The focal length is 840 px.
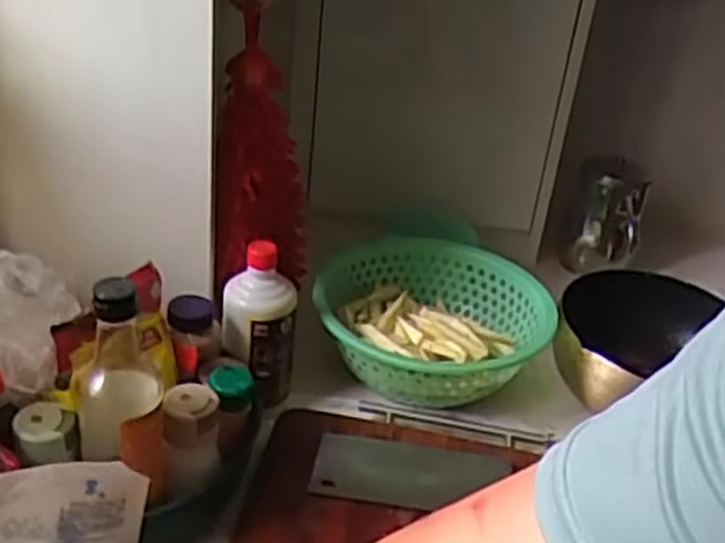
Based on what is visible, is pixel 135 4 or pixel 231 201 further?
pixel 231 201

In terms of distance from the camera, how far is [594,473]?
0.997 feet

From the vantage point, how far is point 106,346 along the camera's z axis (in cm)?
63.5

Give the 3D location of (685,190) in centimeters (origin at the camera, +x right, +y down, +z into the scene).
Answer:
(48.6, -12.3, 127.0)

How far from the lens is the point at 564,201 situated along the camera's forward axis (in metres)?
1.209

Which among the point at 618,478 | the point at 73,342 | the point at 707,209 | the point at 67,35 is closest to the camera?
the point at 618,478

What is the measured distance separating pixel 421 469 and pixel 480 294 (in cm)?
29.3

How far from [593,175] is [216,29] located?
682 millimetres

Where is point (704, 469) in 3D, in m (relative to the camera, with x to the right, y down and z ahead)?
(0.105, 0.061, 0.259)

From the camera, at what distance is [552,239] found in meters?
1.240

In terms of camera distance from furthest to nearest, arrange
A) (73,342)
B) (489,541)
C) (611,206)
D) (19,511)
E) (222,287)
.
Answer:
(611,206) > (222,287) > (73,342) > (19,511) > (489,541)

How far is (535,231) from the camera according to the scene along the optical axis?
1226 millimetres

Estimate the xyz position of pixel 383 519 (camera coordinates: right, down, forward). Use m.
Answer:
(0.018, 0.220, 0.743)

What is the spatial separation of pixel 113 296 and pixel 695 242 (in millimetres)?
990

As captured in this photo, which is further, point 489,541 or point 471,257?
point 471,257

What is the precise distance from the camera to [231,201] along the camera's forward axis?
84.9 cm

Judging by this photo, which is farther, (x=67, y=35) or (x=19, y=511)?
(x=67, y=35)

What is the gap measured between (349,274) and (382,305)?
6.5cm

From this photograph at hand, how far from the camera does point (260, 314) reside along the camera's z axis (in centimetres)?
85.0

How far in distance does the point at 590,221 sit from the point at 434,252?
29.0cm

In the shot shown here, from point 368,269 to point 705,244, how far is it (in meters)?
0.579

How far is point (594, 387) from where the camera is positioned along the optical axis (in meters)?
0.926

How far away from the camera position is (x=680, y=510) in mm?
266
